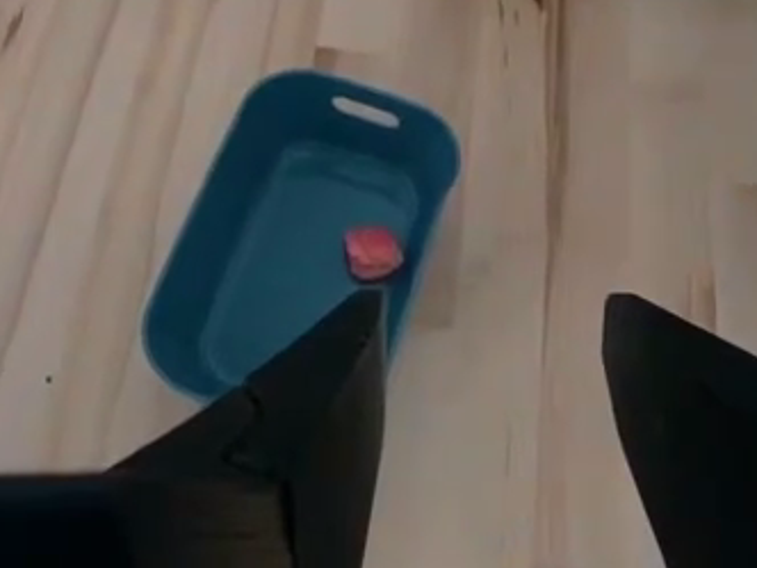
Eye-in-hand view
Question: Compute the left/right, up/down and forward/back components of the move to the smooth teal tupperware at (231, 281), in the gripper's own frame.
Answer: Left: 10.9 centimeters, then down: 10.4 centimeters, then forward: 23.3 centimeters

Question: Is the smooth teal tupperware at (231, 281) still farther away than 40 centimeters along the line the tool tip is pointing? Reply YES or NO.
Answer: NO

